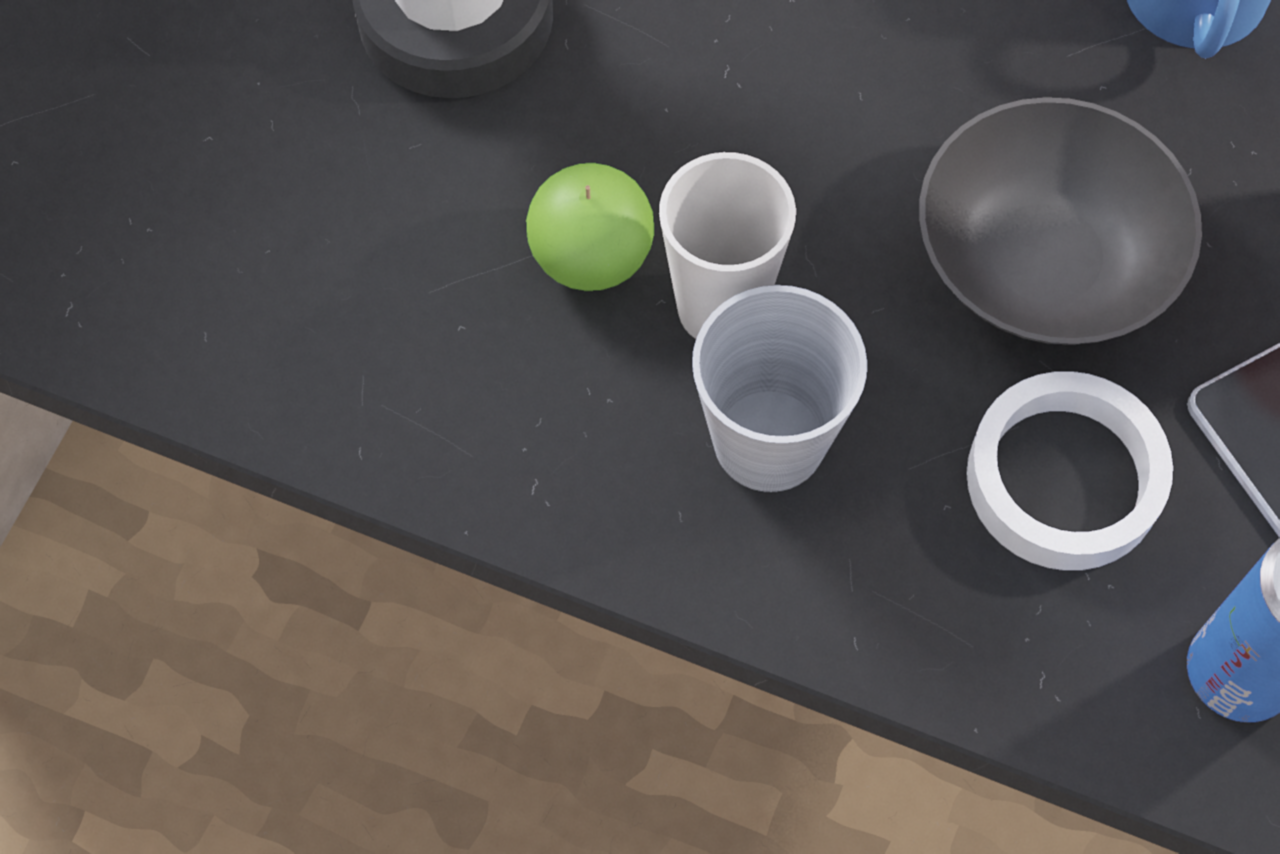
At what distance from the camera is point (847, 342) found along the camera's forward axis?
925 mm

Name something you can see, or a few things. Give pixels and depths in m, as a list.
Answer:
- bowl [1060,220]: 1.041 m
- cup [777,383]: 0.995 m

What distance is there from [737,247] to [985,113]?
0.493 feet

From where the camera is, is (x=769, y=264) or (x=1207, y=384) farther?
(x=1207, y=384)

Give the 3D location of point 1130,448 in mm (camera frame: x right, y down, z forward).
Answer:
(250, 11, 989)

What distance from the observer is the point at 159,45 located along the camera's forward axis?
109.5 centimetres

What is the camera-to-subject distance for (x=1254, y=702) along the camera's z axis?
901 mm

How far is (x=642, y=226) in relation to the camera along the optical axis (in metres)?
0.993

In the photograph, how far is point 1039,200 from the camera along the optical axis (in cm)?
104.6

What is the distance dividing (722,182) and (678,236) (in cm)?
3.6

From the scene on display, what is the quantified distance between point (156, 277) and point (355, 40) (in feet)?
0.588

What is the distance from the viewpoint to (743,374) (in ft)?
3.222

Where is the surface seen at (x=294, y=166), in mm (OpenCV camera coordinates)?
(-189, -143, 1063)

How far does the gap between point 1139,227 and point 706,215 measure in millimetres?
235

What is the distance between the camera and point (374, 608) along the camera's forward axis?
1766mm

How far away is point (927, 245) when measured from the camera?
0.992 metres

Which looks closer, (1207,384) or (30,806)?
(1207,384)

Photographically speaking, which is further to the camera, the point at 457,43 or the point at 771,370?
the point at 457,43
